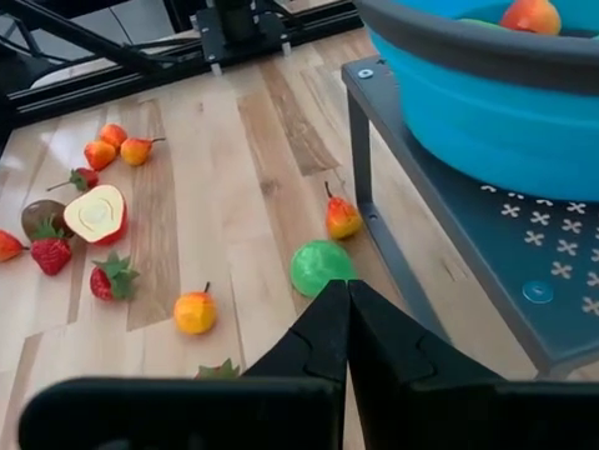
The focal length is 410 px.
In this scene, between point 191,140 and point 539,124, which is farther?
point 191,140

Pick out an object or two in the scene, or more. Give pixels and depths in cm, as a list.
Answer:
- stand [558, 311]: 13.0 cm

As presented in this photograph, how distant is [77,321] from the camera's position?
0.341 m

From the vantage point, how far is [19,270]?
0.395 metres

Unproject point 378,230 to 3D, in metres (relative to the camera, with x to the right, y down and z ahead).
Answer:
(0.068, 0.005, 0.345)

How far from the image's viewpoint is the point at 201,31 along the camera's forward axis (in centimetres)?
64.0

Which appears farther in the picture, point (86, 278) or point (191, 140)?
point (191, 140)

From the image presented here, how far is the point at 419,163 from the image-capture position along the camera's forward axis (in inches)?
7.51

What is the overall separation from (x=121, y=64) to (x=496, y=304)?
1.950ft

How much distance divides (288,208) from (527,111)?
282 mm

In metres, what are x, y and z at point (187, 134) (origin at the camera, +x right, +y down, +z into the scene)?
(-0.137, -0.111, 0.504)

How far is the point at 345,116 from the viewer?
0.469 metres

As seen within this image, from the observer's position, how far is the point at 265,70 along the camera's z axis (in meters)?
0.582

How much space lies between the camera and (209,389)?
0.116 feet

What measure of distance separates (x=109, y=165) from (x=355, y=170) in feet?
1.027

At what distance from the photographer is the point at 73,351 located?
32.1cm

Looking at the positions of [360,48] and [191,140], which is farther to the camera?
[360,48]

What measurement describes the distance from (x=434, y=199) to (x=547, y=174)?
4.7 centimetres
